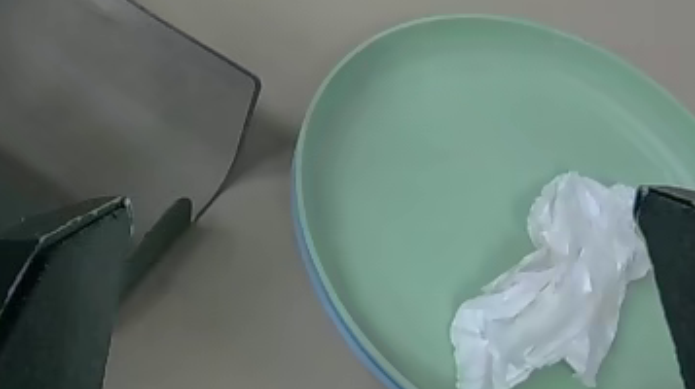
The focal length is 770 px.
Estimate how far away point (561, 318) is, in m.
0.275
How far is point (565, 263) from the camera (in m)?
0.288
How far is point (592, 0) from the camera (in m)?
0.409
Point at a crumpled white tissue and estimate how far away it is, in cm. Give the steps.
Location: (549, 294)
Edge pixels: (506, 271), (618, 326)
Apparent span = sqrt((618 - 506)^2 + (326 - 271)^2) = 125 px
Real span ≈ 4.4 cm
Depth = focal length * real span / apparent span = 770 * 4.4 / 125 = 27.1 cm
